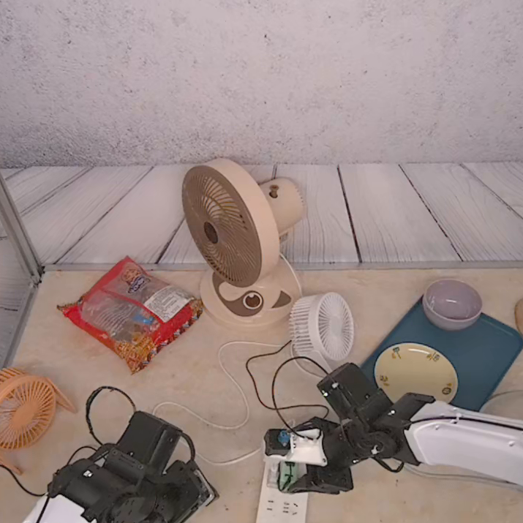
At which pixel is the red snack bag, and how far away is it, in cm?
(134, 311), 107.7 cm
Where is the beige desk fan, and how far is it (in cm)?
(235, 224), 93.3 cm
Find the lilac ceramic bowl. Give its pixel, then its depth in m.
(448, 304), 1.118 m
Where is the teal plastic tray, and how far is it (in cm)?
(484, 352), 107.6 cm
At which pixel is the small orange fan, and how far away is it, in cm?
(9, 407), 89.0 cm
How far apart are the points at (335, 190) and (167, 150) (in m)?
0.34
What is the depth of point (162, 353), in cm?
107.8
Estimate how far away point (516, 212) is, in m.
1.17
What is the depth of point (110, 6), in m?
0.86
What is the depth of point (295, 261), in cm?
126.6
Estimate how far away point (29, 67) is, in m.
0.94
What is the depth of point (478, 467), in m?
0.58
